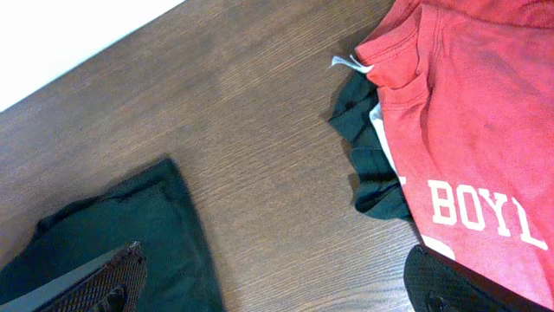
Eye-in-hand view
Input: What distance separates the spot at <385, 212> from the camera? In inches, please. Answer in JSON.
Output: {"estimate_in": 11}
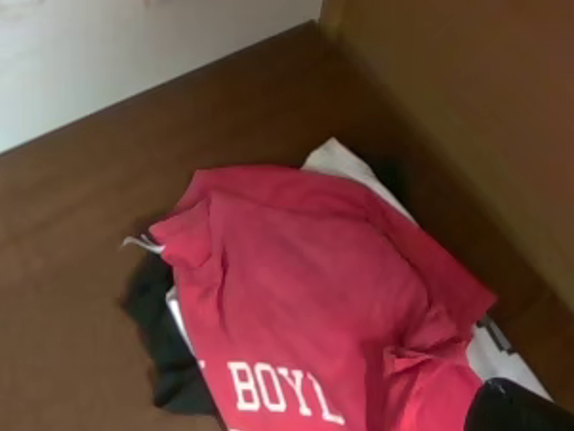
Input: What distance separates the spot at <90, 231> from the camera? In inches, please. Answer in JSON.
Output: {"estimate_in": 24}
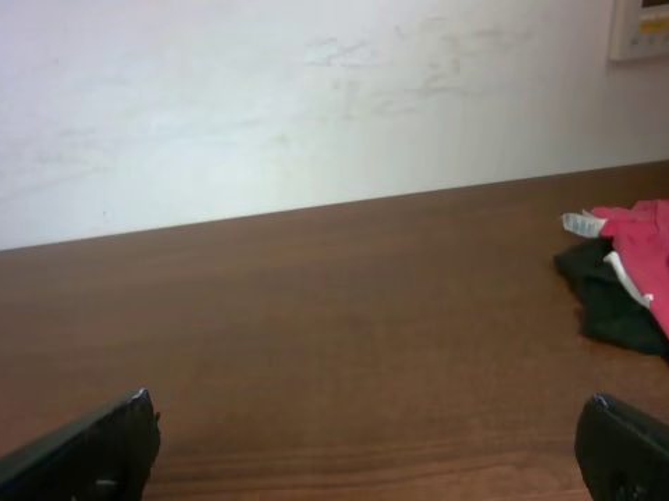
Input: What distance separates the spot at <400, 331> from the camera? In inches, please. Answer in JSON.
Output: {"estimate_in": 15}
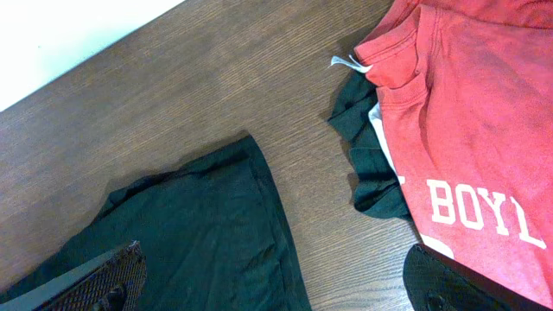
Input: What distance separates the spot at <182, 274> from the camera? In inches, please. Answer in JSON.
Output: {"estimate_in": 13}
